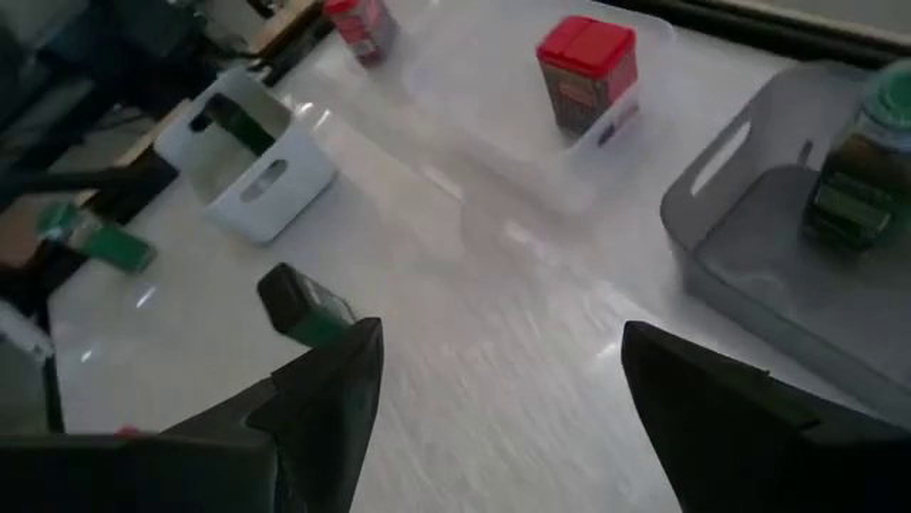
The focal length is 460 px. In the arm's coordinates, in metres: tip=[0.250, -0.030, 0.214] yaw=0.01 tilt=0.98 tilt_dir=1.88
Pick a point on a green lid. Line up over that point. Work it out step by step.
Green lid: at (887, 97)
Spot straight below the gripper: (623, 464)
Gap right in the picture ≈ 0.151 m
Gap up in the picture ≈ 0.128 m
Picture right, in the arm's axes = (cos(yaw), sin(yaw)) = (cos(0.01), sin(0.01)) = (1.000, 0.010)
Picture up, in the arm's axes = (-sin(yaw), cos(yaw)) = (-0.010, 1.000)
Move = gap right × picture right + gap up × picture up = 0.151 × (1.000, 0.010) + 0.128 × (-0.010, 1.000) = (0.150, 0.130) m
New position = tip + move = (0.250, -0.030) + (0.150, 0.130) = (0.400, 0.100) m
Distance to move = √(0.150² + 0.130²) = 0.198 m
Lined up already (within 0.02 m)? 0.198 ≥ 0.02, so no
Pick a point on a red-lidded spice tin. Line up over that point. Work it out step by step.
Red-lidded spice tin: at (587, 50)
Spot straight below the gripper: (623, 464)
Gap right in the picture ≈ 0.032 m (measured parallel to the ground, though from here the point appears left of the landing spot)
Gap up in the picture ≈ 0.257 m
Picture right, in the arm's axes = (cos(yaw), sin(yaw)) = (cos(0.01), sin(0.01)) = (1.000, 0.010)
Picture up, in the arm's axes = (-sin(yaw), cos(yaw)) = (-0.010, 1.000)
Move = gap right × picture right + gap up × picture up = 0.032 × (1.000, 0.010) + 0.257 × (-0.010, 1.000) = (0.029, 0.257) m
New position = tip + move = (0.250, -0.030) + (0.029, 0.257) = (0.279, 0.227) m
Distance to move = √(0.029² + 0.257²) = 0.259 m
Lined up already (within 0.02 m)? 0.259 ≥ 0.02, so no
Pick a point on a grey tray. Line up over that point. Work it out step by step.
Grey tray: at (817, 299)
Spot straight below the gripper: (623, 464)
Gap right in the picture ≈ 0.130 m
Gap up in the picture ≈ 0.085 m
Picture right, in the arm's axes = (cos(yaw), sin(yaw)) = (cos(0.01), sin(0.01)) = (1.000, 0.010)
Picture up, in the arm's axes = (-sin(yaw), cos(yaw)) = (-0.010, 1.000)
Move = gap right × picture right + gap up × picture up = 0.130 × (1.000, 0.010) + 0.085 × (-0.010, 1.000) = (0.129, 0.086) m
New position = tip + move = (0.250, -0.030) + (0.129, 0.086) = (0.379, 0.056) m
Distance to move = √(0.129² + 0.086²) = 0.155 m
Lined up already (within 0.02 m)? 0.155 ≥ 0.02, so no
